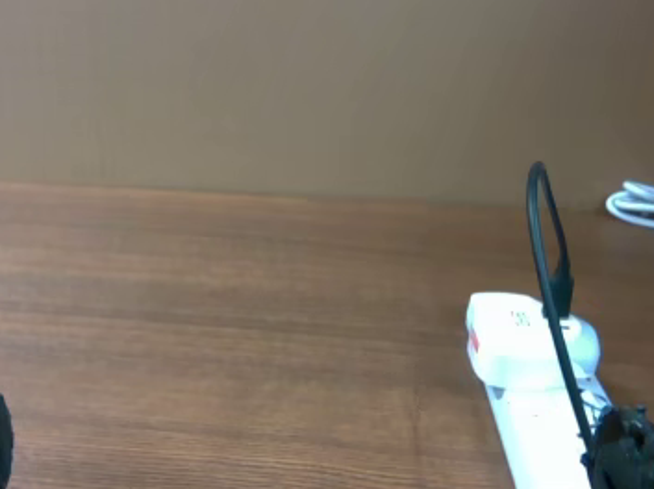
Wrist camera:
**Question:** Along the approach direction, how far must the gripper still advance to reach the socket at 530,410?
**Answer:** Approximately 18.6 centimeters.

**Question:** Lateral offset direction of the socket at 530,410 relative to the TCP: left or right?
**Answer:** right

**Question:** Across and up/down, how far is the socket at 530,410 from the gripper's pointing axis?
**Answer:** 12.6 centimeters to the right and 16.7 centimeters down.

